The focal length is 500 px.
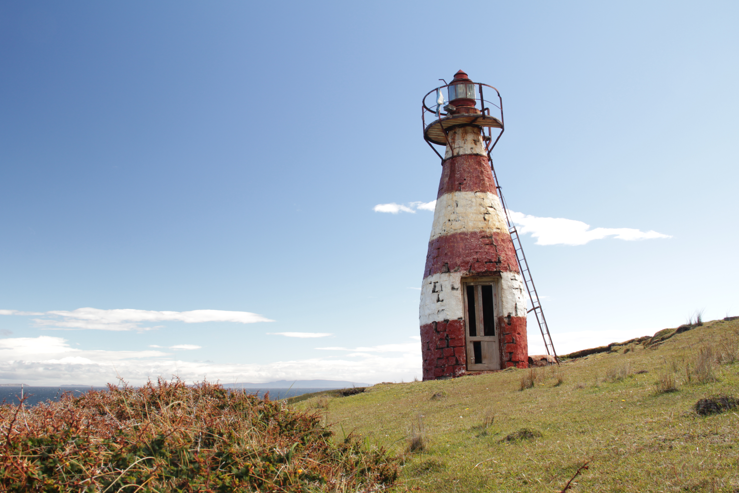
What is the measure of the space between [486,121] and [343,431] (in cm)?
1378

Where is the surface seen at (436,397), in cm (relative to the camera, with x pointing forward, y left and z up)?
(1069, -145, -323)

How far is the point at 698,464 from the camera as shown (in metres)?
4.16

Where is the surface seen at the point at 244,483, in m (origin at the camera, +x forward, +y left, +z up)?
(3.44, 0.86, -1.63)

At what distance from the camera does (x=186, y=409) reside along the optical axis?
482cm

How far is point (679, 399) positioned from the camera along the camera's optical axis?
6450mm

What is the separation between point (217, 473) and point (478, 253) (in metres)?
13.0

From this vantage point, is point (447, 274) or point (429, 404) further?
point (447, 274)

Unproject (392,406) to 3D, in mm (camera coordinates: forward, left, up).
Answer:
(10397, -486, -3336)

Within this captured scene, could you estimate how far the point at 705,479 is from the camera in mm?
3835

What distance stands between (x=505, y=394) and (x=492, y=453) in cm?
412

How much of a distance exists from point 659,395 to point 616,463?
2936 millimetres

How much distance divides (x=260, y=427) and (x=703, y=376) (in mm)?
6283

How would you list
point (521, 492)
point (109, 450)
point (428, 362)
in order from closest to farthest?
point (109, 450) < point (521, 492) < point (428, 362)

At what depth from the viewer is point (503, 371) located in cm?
1354

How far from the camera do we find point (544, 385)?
9858 millimetres

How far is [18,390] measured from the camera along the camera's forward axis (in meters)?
3.96

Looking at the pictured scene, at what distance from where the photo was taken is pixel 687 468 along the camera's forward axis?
412 cm

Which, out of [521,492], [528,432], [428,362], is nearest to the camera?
[521,492]

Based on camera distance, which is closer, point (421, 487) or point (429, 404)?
point (421, 487)

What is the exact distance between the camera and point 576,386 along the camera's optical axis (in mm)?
8937

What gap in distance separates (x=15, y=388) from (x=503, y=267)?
44.1 ft

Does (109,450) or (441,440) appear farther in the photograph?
(441,440)
